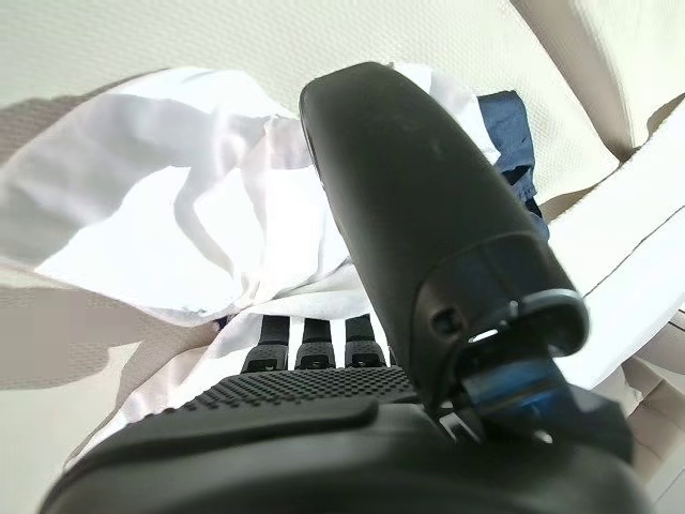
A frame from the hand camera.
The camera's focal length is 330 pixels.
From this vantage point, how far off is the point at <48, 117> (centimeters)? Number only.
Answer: 18.5
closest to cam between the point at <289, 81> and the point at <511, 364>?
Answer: point at <511, 364>
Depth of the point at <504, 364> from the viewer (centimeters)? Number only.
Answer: 5.2
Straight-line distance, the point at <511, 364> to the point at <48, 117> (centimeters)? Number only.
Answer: 25.1
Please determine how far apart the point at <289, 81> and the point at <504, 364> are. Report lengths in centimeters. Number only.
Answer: 22.1
